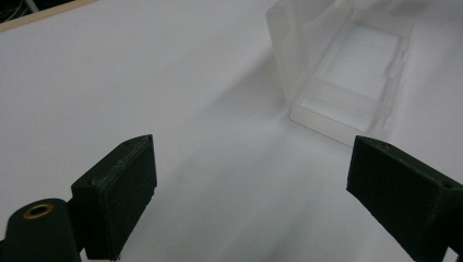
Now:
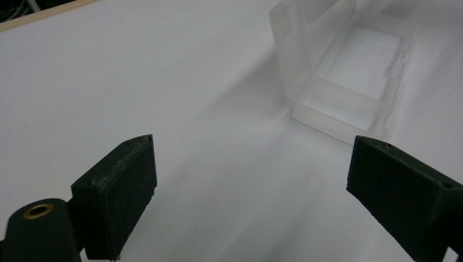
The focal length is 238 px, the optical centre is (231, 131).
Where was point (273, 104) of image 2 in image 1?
[271, 105]
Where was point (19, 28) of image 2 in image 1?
[15, 30]
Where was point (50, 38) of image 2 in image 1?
[47, 40]
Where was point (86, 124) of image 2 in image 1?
[83, 127]
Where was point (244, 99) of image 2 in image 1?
[242, 100]
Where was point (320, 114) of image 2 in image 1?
[319, 114]
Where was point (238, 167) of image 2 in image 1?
[236, 169]
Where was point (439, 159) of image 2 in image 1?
[438, 160]
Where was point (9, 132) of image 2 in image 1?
[5, 135]
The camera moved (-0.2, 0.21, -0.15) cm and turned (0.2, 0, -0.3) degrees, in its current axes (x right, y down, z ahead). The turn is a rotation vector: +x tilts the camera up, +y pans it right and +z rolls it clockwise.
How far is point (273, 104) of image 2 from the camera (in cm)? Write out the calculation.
Same point in image 1: (271, 105)
Lens distortion: small
Without the rotation = (271, 105) rotated by (-0.2, 0, 0.3) degrees = (271, 106)
Shift in x = 271 − 273 = -2 px, too small to triangulate
Estimated depth ≈ 22.3 cm
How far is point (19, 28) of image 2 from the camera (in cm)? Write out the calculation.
Same point in image 1: (15, 30)
Lens distortion: small
Without the rotation = (15, 30) rotated by (-0.2, 0, 0.3) degrees = (16, 30)
Shift in x = 16 − 19 = -3 px, too small to triangulate
Estimated depth ≈ 29.9 cm
